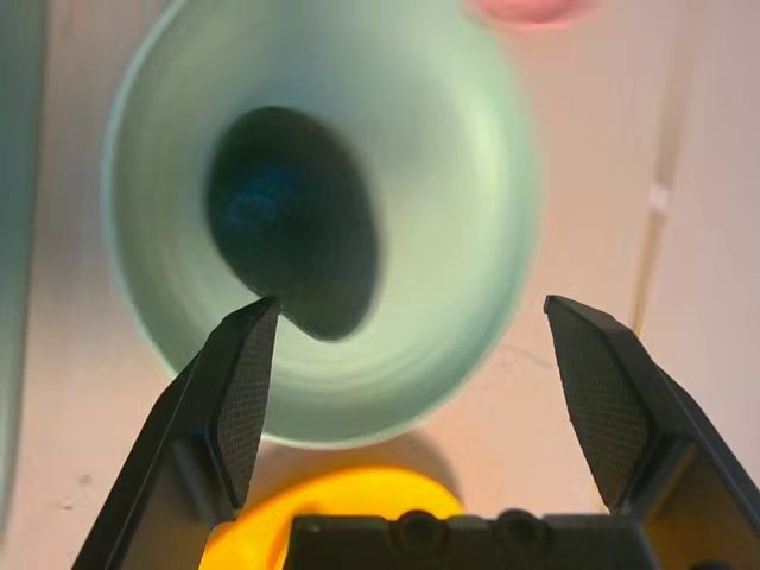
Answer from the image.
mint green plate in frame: Y
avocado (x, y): (292,219)
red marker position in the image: Not in this picture
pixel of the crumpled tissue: Crumpled tissue not found
